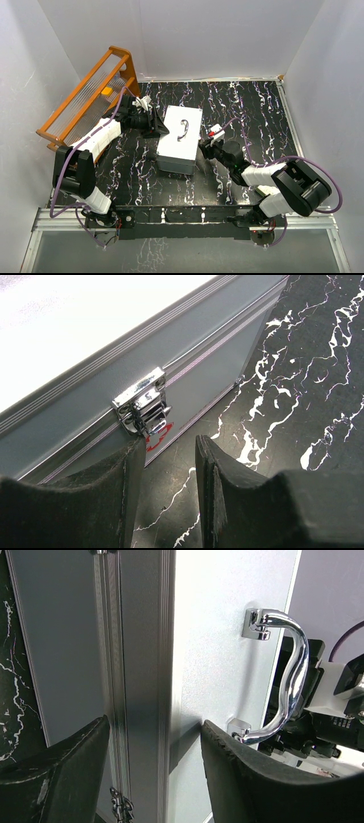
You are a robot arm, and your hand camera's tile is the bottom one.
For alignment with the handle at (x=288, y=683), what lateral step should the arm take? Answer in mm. 91 right
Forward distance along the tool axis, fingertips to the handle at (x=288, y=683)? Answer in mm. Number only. 30
